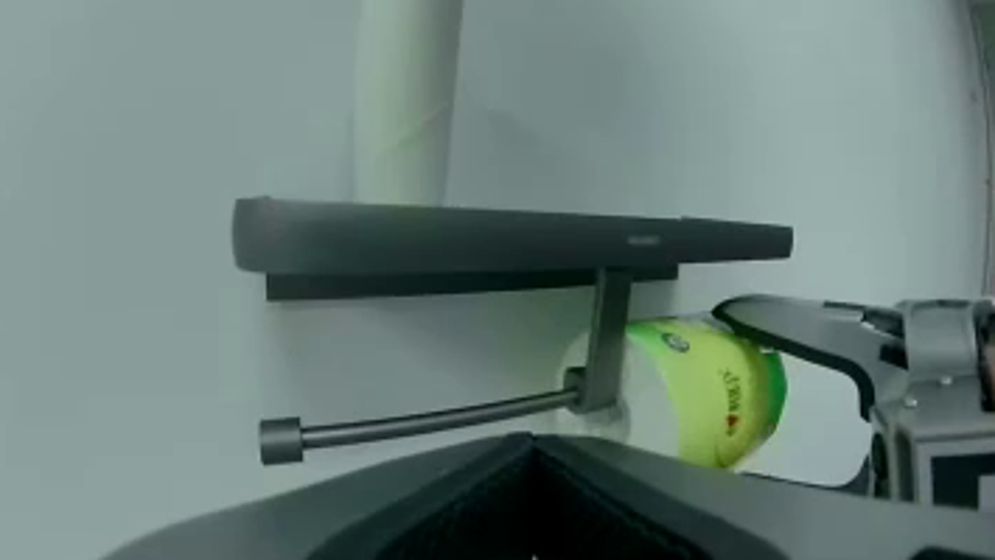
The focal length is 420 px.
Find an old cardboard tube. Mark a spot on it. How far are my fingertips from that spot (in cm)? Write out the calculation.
Where the fingertips would meet: pixel (561, 434), depth ≈ 11.0 cm
Old cardboard tube: pixel (407, 74), depth ≈ 14.4 cm
Ahead = object depth - fingertip depth = 14.4 - 11.0 = 3.4 cm
Right of the fingertips ≈ -5.3 cm
Down from the fingertips ≈ -11.4 cm
Straight-line distance = √(ahead² + right² + down²) = √(3.4² + (-5.3)² + (-11.4)²) = 13.0 cm
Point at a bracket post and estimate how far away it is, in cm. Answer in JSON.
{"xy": [606, 340], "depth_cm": 18.5}
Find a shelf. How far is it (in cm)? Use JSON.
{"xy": [505, 242], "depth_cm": 13.8}
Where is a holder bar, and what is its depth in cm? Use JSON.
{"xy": [430, 424], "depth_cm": 15.3}
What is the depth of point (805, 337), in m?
0.174
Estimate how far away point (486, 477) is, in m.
0.086
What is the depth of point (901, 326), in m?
0.156
